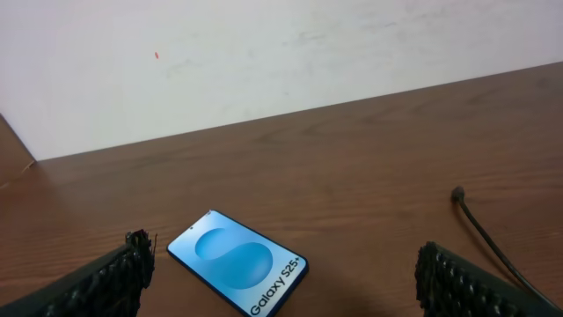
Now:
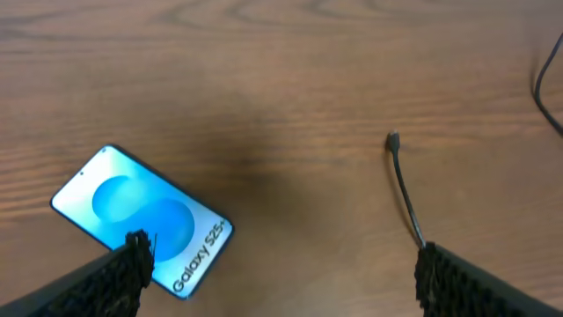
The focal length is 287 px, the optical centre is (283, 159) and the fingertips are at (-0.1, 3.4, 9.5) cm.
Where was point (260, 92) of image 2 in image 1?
[329, 172]
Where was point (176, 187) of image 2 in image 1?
[259, 234]
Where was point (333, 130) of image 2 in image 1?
[396, 192]
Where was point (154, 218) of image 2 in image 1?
[240, 256]
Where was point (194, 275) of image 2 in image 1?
[270, 300]
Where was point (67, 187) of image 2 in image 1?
[179, 237]
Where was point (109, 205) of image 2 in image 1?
[207, 248]
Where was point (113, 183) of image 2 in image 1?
[212, 233]
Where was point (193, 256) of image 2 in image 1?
[270, 286]
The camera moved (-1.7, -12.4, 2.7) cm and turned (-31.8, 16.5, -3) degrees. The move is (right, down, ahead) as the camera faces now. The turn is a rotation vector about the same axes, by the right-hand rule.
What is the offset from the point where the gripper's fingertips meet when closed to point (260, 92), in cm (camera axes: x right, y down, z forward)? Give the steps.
Match in image 1: (329, 172)
Lens distortion: small
Corrected for the turn = (329, 172) rotated by (31.8, -16.5, 3) degrees = (248, -2)
Shift in y = -2 - 92 = -94 px
Pixels from centre = -2 - 159 = -161 px
Depth = (focal length * move down - pixels from centre * move ahead) / shift = (287 * (-12.4) - (-161) * 2.7) / (-94) = (-3558.8 - (-434.7)) / (-94) = -3124.1 / (-94) = 33.2 cm
Right of the camera = (x - centre x) * depth / focal length = (260 - 283) * 33.2 / 287 = -2.7 cm
Down from the camera = (y - centre y) * depth / focal length = (92 - 159) * 33.2 / 287 = -7.8 cm
Offset = (right, down, depth) - fingertips = (-2.7, -7.8, 33.2) - (-0.1, 3.4, 9.5) = (-2.6, -11.2, 23.7) cm
Between the fingers? no
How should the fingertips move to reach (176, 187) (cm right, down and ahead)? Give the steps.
Match in image 1: (259, 234)
Lens distortion: small
Corrected for the turn = (259, 234) rotated by (31.8, -16.5, 3) degrees = (168, 65)
Shift in y = 65 - 187 = -122 px
Pixels from centre = 65 - 159 = -94 px
Depth = (focal length * move down - pixels from centre * move ahead) / shift = (287 * (-12.4) - (-94) * 2.7) / (-122) = (-3558.8 - (-253.8)) / (-122) = -3305 / (-122) = 27.1 cm
Right of the camera ~ -10.2 cm
Down from the camera ~ 2.8 cm
Offset = (right, down, depth) - fingertips = (-10.2, 2.8, 27.1) - (-0.1, 3.4, 9.5) = (-10.1, -0.6, 17.6) cm
Between the fingers? no
